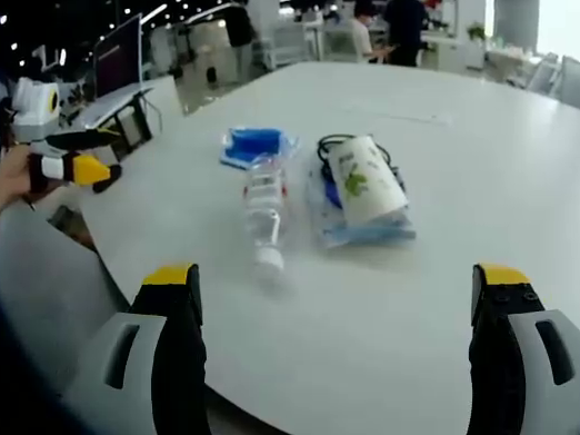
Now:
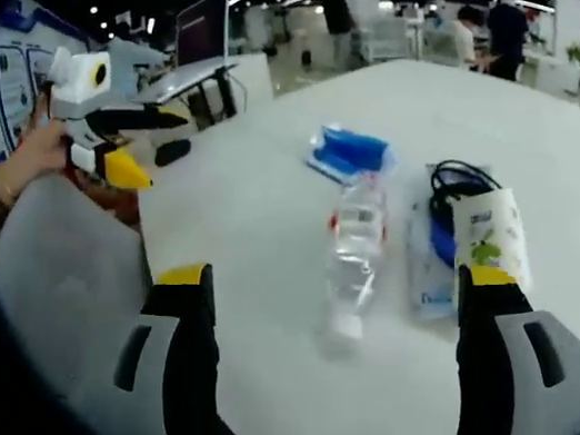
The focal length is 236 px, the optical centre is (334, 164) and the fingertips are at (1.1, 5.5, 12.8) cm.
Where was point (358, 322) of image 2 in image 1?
[276, 255]
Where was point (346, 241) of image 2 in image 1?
[254, 200]
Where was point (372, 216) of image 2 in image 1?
[273, 180]
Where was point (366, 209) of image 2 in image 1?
[268, 177]
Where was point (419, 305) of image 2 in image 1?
[322, 238]
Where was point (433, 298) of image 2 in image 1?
[331, 230]
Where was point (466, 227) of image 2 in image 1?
[337, 168]
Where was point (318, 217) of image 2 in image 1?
[235, 200]
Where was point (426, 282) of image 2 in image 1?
[325, 222]
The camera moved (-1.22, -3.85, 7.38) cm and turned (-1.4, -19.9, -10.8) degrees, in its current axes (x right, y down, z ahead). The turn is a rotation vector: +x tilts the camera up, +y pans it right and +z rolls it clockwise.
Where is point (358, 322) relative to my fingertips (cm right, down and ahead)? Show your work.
In image 1: (276, 255)
Lens distortion: too large to triangulate
Depth by eye ≈ 14.8 cm
Right of the camera ≈ 1.7 cm
Down from the camera ≈ 11.9 cm
From the fingertips = (right, down, depth) - fingertips = (1.7, 11.9, 14.8) - (1.1, 5.5, 12.8) = (0.6, 6.4, 2.0) cm
Would the fingertips close on that exact spot? no
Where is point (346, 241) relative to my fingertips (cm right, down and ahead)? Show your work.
In image 1: (254, 200)
Lens distortion: small
With the camera's turn undone = (254, 200) rotated by (1.4, 19.9, 10.8) degrees = (334, 185)
Disparity in y = 185 - 241 = -56 px
Pixels from centre = 185 - 164 = 21 px
Depth = (focal length * move down - pixels from centre * move ahead) / disparity = (236 * (-3.85) - 21 * 7.38) / (-56) = (-908.6 - 154.98) / (-56) = -1063.58 / (-56) = 19.0 cm
Right of the camera ≈ 0.9 cm
Down from the camera ≈ 6.5 cm
From the fingertips = (right, down, depth) - fingertips = (0.9, 6.5, 19.0) - (1.1, 5.5, 12.8) = (-0.2, 1.0, 6.2) cm
Would the fingertips close on that exact spot? no
